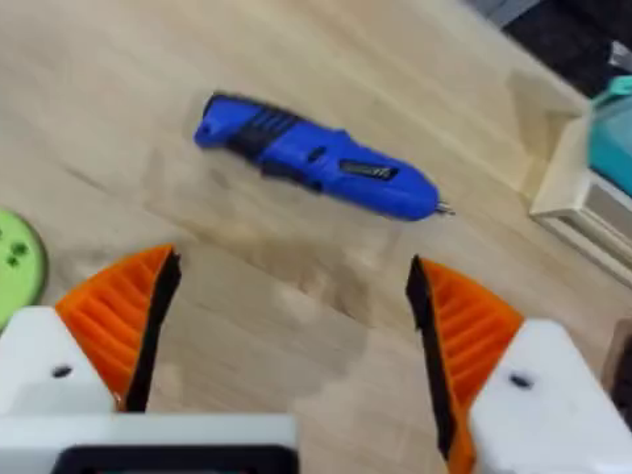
Input: I want to know how far the surface at (x=40, y=54) is from the camera.
Output: It's about 0.336 m away.
Input: If you measured from the camera, would the surface at (x=244, y=116) or the surface at (x=465, y=190) be closer?
Output: The surface at (x=244, y=116) is closer.
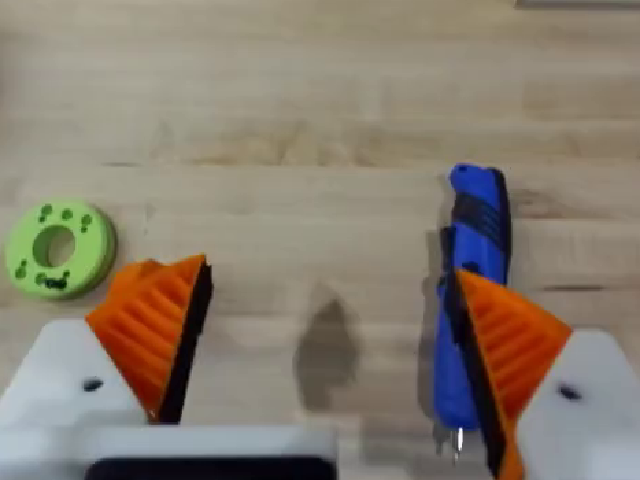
Input: I want to know how far the surface at (x=409, y=203) is from the camera.
Output: It's about 0.431 m away.
Input: If you measured from the camera, would the surface at (x=326, y=410) or the surface at (x=198, y=47) be closer?
Output: The surface at (x=326, y=410) is closer.
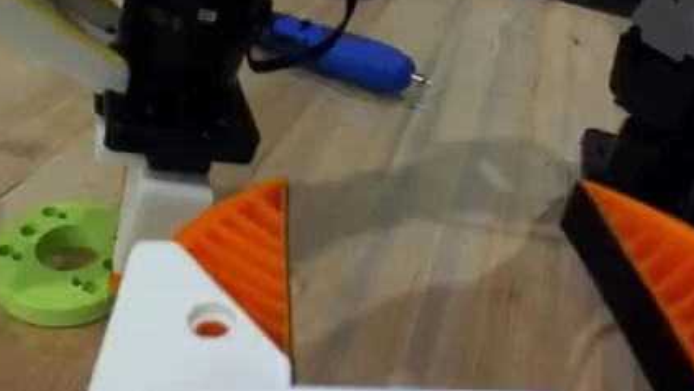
Input: I want to know how far the surface at (x=609, y=335) is from the camera.
Output: It's about 0.402 m away.
Input: If you measured from the camera, would the surface at (x=376, y=87) or the surface at (x=534, y=265) be closer?
Output: The surface at (x=534, y=265) is closer.
